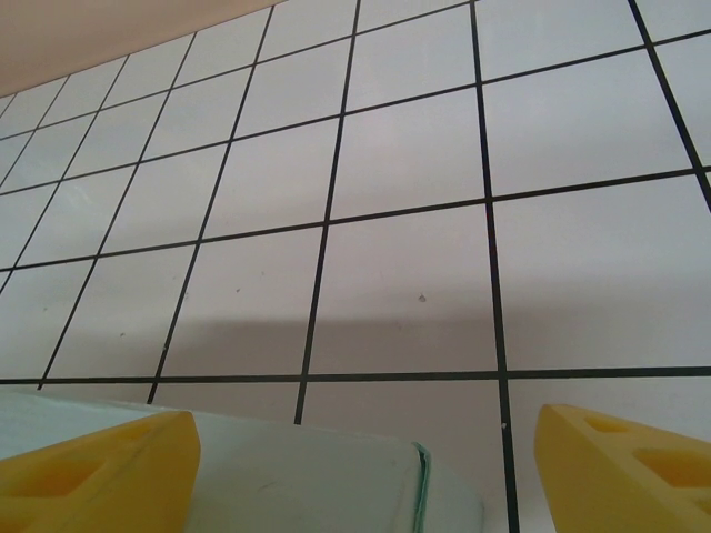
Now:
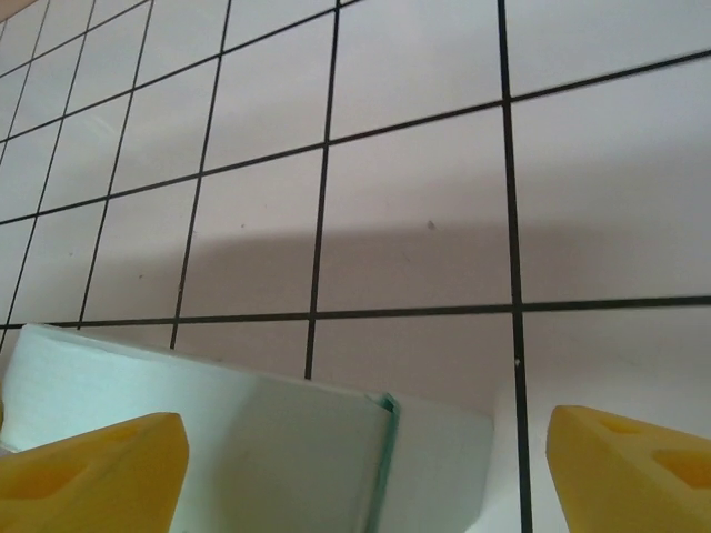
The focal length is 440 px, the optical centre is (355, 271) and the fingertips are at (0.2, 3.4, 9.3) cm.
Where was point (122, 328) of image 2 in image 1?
[93, 386]
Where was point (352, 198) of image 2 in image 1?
[349, 270]
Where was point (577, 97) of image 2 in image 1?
[548, 201]
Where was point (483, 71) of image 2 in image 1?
[469, 174]
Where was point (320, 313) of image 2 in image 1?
[312, 376]
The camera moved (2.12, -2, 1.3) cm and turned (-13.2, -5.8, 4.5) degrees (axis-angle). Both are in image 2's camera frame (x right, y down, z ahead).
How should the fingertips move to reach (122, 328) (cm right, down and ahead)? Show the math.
Match in image 1: (93, 386)
Lens distortion: small
Corrected for the turn = (93, 386) rotated by (13.2, 5.8, -4.5) degrees = (163, 296)
Shift in x = 163 − 122 = 41 px
Pixels from centre = 163 − 355 = -192 px
Depth = (focal length × move right − pixels from centre × move ahead) / shift = (440 × 2.12 − (-192) × 1.3) / 41 = (932.8 − (-249.6)) / 41 = 1182.4 / 41 = 28.8 cm
Right of the camera = (x − centre x) × depth / focal length = (122 − 355) × 28.8 / 440 = -15.3 cm
Down from the camera = (y − centre y) × depth / focal length = (328 − 271) × 28.8 / 440 = 3.7 cm
Offset = (right, down, depth) − fingertips = (-15.3, 3.7, 28.8) − (0.2, 3.4, 9.3) = (-15.5, 0.3, 19.5) cm
Between the fingers? no
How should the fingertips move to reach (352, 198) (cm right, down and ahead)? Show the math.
Match in image 1: (349, 270)
Lens distortion: small
Corrected for the turn = (349, 270) rotated by (13.2, 5.8, -4.5) degrees = (390, 165)
Shift in x = 390 − 352 = 38 px
Pixels from centre = 390 − 355 = 35 px
Depth = (focal length × move right − pixels from centre × move ahead) / shift = (440 × 2.12 − 35 × 1.3) / 38 = (932.8 − 45.5) / 38 = 887.3 / 38 = 23.3 cm
Right of the camera = (x − centre x) × depth / focal length = (352 − 355) × 23.3 / 440 = -0.2 cm
Down from the camera = (y − centre y) × depth / focal length = (198 − 271) × 23.3 / 440 = -3.9 cm
Offset = (right, down, depth) − fingertips = (-0.2, -3.9, 23.3) − (0.2, 3.4, 9.3) = (-0.4, -7.3, 14.0) cm
Between the fingers? no
